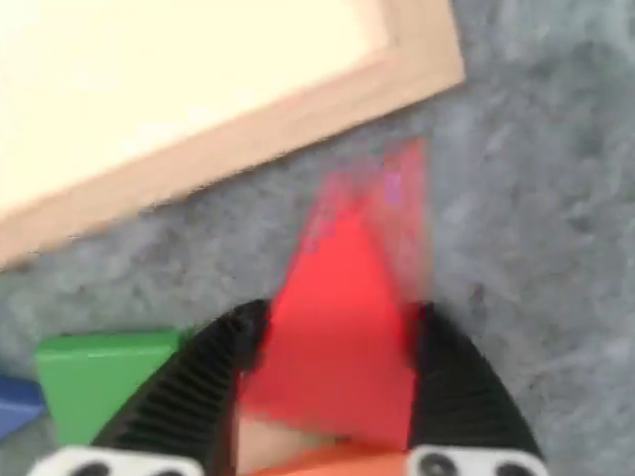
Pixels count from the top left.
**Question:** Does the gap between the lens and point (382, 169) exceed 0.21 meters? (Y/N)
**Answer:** N

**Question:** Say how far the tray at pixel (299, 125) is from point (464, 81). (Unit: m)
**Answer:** about 0.04 meters

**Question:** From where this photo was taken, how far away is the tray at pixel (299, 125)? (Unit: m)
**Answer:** about 0.09 meters

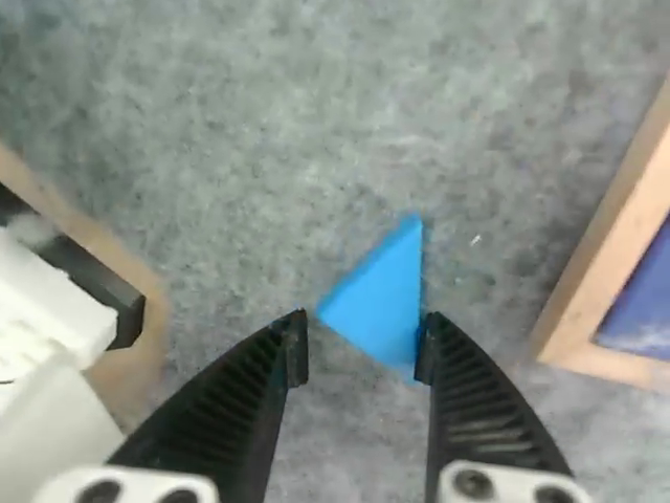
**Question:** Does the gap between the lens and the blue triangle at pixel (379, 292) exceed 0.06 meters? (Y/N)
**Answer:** Y

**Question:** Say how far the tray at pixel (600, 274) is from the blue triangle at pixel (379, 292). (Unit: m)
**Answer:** about 0.05 meters

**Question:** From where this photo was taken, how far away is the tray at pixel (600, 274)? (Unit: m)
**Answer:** about 0.11 meters

